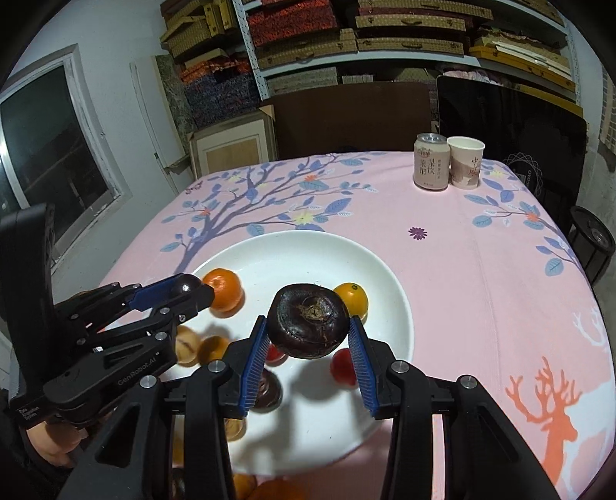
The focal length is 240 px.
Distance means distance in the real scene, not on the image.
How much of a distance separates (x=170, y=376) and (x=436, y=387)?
0.234 m

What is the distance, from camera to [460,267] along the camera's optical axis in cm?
24.1

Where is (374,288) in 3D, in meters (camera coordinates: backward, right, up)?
(-0.224, 0.063, -0.025)

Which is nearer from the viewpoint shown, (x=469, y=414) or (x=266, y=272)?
(x=469, y=414)

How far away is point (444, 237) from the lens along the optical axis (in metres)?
0.280

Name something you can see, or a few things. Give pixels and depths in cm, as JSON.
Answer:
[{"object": "wrinkled dark brown fruit", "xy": [308, 327], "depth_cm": 11.0}]

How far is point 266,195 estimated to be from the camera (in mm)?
460

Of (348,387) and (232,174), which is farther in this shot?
(232,174)

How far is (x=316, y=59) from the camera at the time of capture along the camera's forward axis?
87.4 centimetres

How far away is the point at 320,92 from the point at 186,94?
0.995 meters

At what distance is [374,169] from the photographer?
1.460ft

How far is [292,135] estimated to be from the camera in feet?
3.864

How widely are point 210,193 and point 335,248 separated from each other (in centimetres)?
41.1

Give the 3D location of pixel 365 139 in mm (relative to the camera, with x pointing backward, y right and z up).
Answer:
(-1085, 287, 638)

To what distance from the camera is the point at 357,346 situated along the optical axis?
3.93 inches

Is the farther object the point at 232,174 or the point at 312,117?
the point at 312,117

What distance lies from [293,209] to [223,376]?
0.352 m

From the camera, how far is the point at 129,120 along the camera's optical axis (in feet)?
2.994
